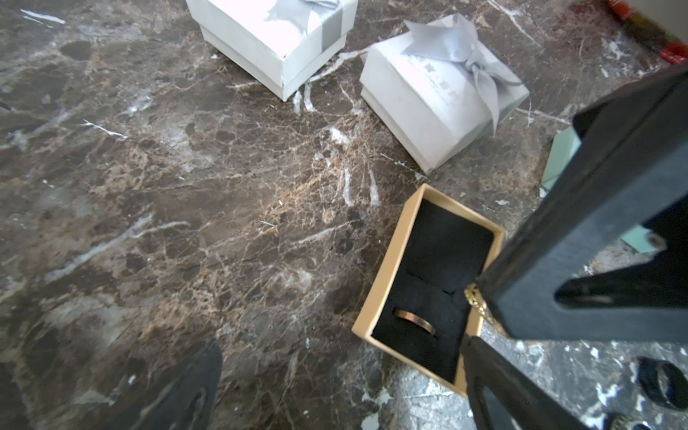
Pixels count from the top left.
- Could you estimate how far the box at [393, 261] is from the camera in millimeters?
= 116
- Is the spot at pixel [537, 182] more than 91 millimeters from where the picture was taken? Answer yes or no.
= Yes.
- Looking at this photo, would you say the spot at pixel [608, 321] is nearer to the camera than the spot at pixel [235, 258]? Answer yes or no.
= Yes.
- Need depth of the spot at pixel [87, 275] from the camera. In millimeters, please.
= 112
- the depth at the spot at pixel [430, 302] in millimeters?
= 115
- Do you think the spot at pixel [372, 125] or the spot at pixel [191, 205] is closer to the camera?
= spot at pixel [191, 205]
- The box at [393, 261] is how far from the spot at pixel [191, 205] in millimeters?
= 109
